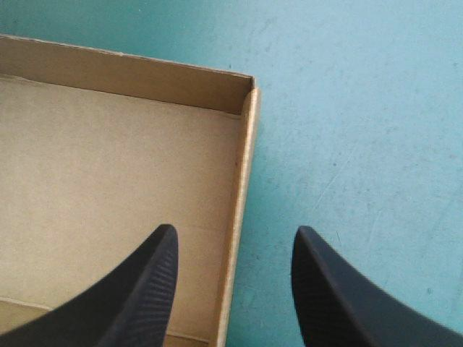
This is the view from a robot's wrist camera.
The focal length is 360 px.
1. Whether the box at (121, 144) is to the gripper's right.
no
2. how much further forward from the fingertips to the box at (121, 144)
approximately 6.3 in
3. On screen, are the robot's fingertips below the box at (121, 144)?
yes
